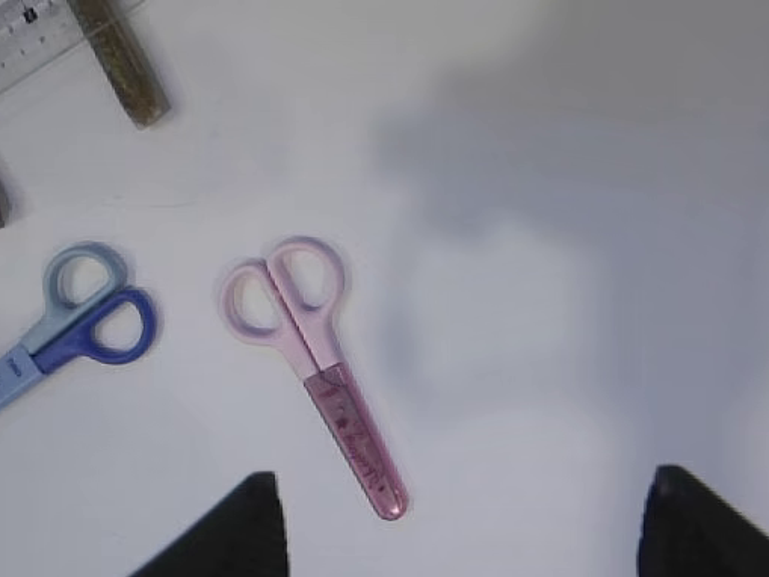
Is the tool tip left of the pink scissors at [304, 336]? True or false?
False
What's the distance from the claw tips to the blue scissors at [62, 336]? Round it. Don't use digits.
Twenty-six centimetres
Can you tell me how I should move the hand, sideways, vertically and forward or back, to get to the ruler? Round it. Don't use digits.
Left eighteen centimetres / up six centimetres / forward twenty-four centimetres
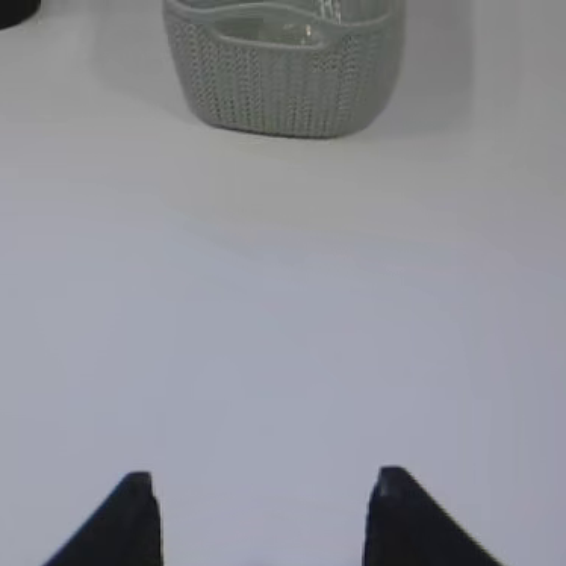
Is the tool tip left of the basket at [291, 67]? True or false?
True
